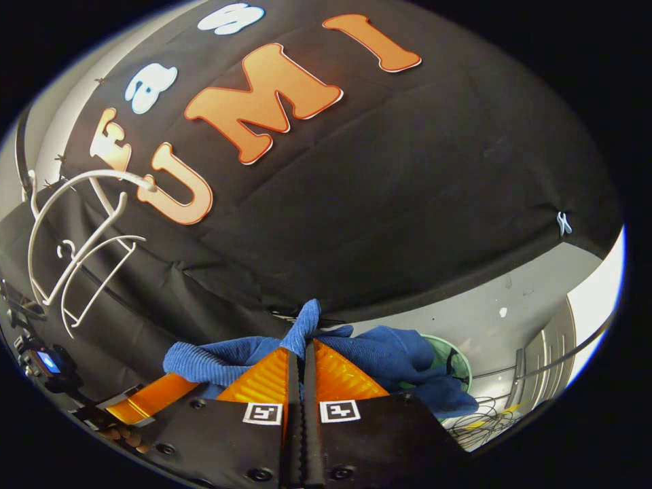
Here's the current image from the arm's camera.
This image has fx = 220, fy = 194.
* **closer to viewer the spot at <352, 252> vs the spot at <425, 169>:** The spot at <425, 169>
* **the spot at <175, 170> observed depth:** 0.560m
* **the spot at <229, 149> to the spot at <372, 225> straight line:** 0.548m
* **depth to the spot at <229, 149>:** 0.556m
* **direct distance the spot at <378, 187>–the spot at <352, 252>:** 0.310m
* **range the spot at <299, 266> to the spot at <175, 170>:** 0.636m
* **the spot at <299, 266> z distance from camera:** 0.890m
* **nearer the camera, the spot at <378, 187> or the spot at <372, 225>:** The spot at <378, 187>
